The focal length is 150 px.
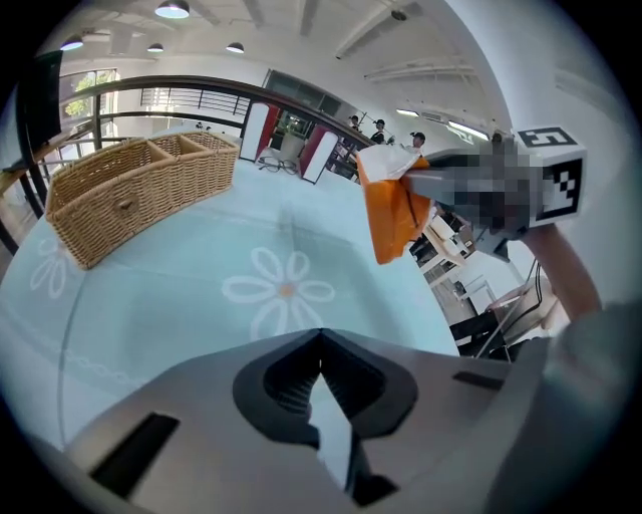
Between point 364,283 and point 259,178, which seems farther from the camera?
point 259,178

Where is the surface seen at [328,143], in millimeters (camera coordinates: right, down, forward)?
(23, -333, 385)

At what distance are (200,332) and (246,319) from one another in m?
0.053

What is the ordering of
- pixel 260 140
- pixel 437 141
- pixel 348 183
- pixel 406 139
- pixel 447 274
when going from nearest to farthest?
pixel 260 140 → pixel 348 183 → pixel 447 274 → pixel 437 141 → pixel 406 139

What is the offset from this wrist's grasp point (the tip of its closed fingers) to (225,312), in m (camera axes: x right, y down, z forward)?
(-0.116, 0.011, 0.039)

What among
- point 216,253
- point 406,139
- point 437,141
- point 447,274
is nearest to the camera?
point 216,253

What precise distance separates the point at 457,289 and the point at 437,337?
414.4 centimetres

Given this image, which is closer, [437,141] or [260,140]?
[260,140]

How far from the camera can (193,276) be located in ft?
0.501

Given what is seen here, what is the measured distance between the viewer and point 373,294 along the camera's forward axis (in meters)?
0.282

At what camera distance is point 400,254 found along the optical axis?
24.1 cm

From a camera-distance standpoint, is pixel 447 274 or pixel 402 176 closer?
pixel 402 176

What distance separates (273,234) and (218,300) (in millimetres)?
144

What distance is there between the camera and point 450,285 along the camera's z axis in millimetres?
2885

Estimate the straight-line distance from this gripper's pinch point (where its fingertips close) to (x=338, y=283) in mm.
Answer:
150

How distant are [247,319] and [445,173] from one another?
0.269m

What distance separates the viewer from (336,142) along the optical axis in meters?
0.386

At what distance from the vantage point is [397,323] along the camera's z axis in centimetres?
26.1

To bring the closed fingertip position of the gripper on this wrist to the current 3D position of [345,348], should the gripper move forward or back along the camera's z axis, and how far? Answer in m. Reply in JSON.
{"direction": "back", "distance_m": 0.034}

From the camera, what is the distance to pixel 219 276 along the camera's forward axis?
0.171 meters

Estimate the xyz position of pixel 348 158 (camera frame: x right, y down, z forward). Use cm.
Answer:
(48.1, -169.8, 233.3)

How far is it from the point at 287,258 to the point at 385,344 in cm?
19.5

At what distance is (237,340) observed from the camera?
0.138m

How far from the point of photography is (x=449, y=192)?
0.117 meters

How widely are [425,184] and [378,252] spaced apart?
134 mm

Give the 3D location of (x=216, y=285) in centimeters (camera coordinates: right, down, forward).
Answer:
(-12.7, 3.6, 16.2)

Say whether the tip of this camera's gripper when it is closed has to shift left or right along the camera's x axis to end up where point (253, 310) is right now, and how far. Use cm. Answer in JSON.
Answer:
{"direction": "left", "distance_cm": 8.9}
